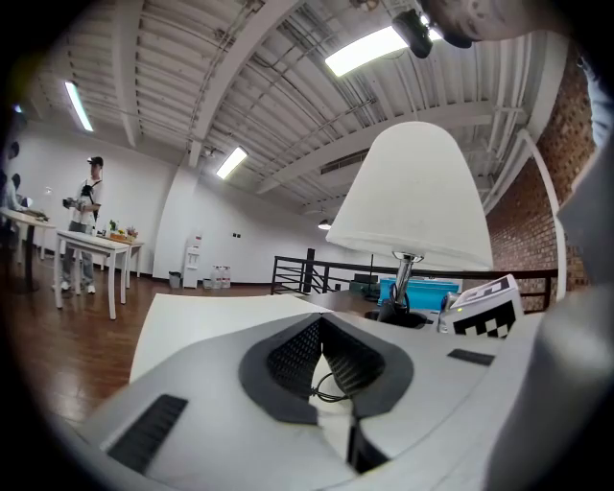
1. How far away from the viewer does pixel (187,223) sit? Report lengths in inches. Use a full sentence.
Measured from the camera, pixel (187,223) is 101.2 inches away.
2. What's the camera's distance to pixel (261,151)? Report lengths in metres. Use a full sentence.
Pixel (261,151) is at a depth of 2.593 metres.
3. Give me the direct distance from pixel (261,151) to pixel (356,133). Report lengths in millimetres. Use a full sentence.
Pixel (261,151) and pixel (356,133) are 1893 millimetres apart.
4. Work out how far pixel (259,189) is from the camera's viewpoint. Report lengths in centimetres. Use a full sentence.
Along the camera's viewing axis, pixel (259,189) is 383.6 centimetres out.
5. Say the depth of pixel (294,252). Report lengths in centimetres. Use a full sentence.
Relative to the camera, pixel (294,252) sits at a depth of 503.9 centimetres.
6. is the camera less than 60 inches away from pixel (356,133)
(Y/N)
N
